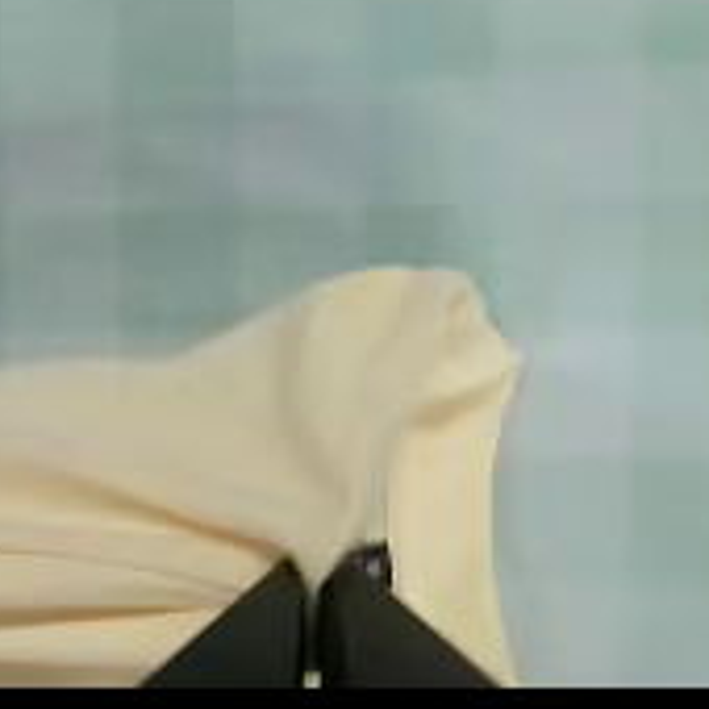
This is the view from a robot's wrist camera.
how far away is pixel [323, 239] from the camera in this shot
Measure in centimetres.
Looks like 30.5cm.
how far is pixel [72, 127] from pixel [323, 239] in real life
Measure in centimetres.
9.2cm
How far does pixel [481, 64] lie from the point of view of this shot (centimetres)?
Close to 29.6cm.
